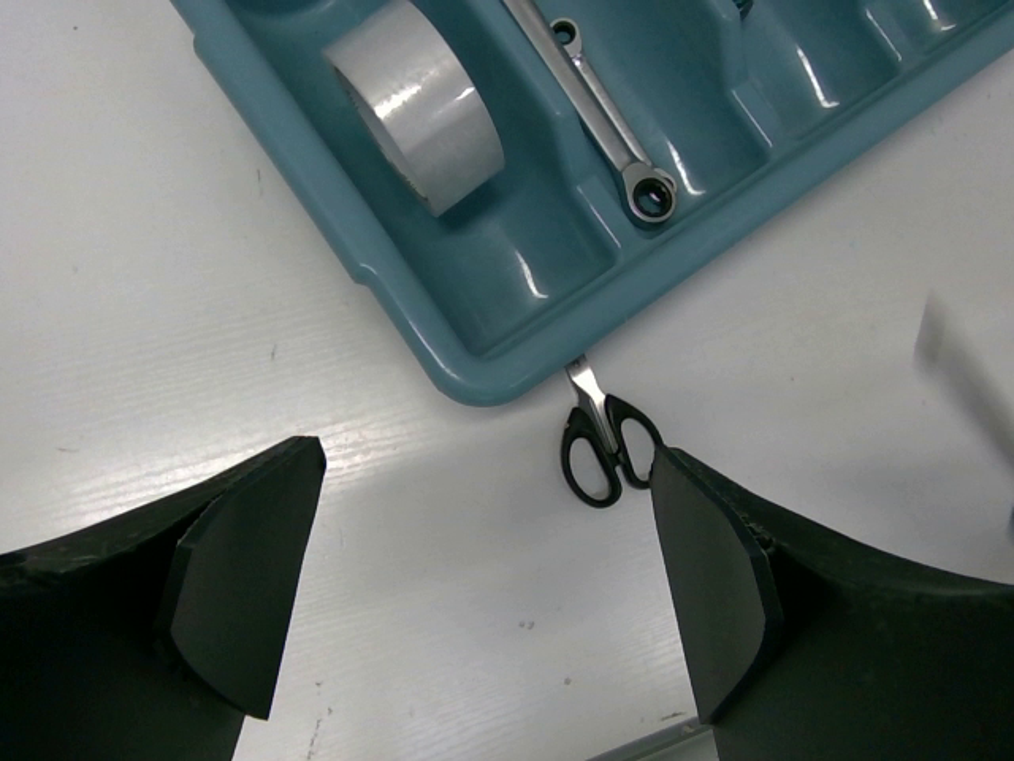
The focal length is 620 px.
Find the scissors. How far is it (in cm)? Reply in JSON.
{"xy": [596, 420], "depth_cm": 37.7}
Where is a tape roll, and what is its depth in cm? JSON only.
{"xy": [420, 107], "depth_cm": 28.6}
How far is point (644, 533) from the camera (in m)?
0.38
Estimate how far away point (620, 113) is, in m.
0.40
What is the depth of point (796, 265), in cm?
42.1
